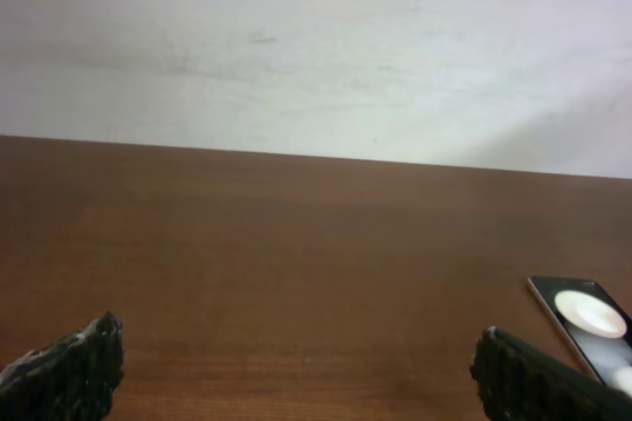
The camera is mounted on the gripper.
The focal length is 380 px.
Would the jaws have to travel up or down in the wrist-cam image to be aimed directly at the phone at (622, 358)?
down
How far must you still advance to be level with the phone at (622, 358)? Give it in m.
about 0.153 meters
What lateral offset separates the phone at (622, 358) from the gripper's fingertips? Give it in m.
0.259 meters right
